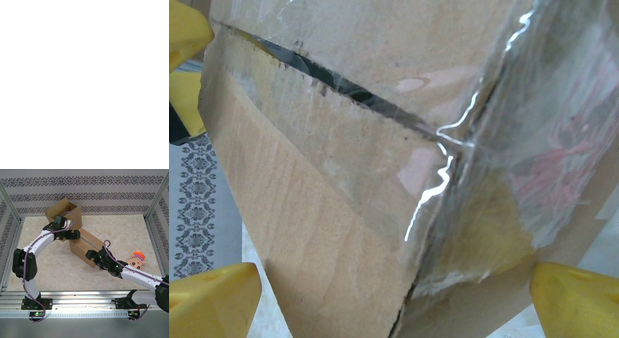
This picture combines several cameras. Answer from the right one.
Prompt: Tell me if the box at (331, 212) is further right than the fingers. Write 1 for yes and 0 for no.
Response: 0

